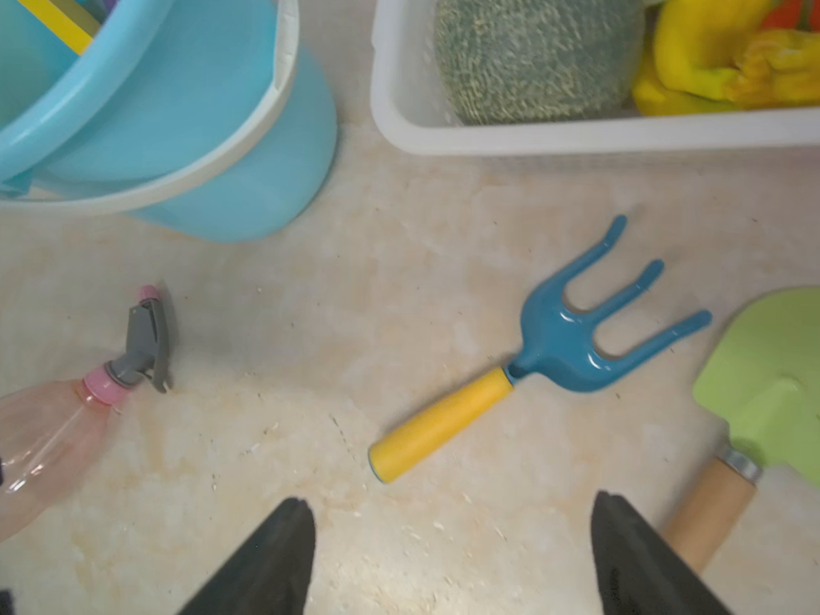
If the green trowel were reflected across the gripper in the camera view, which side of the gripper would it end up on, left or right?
left
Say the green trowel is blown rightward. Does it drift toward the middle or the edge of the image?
the edge
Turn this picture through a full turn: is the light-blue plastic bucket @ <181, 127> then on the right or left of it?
left
